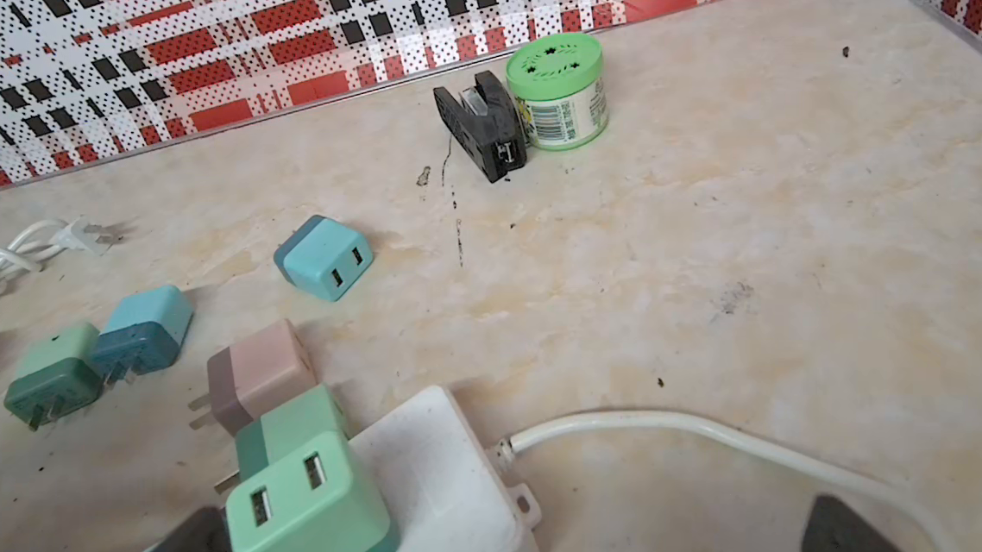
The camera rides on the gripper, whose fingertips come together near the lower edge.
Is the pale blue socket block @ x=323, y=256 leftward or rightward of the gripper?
The pale blue socket block @ x=323, y=256? left.
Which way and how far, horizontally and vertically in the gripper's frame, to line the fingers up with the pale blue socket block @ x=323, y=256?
You'd move 10.8 centimeters left and 9.2 centimeters down.
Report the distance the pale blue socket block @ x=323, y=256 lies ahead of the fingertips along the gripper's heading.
Looks like 23.9 centimeters.
